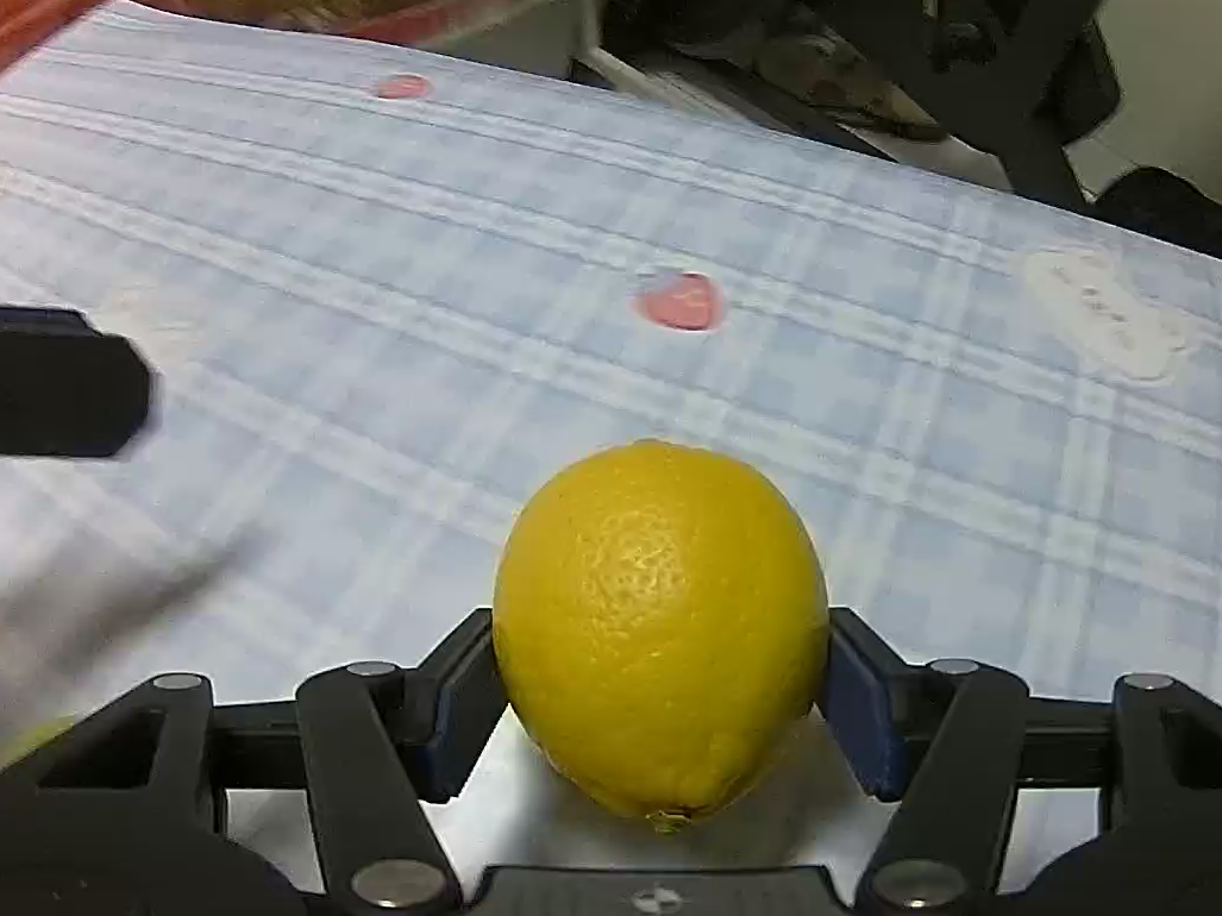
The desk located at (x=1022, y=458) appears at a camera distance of 22.3 centimetres.
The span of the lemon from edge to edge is 5.0 centimetres.
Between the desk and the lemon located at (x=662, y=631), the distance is 14.9 centimetres.
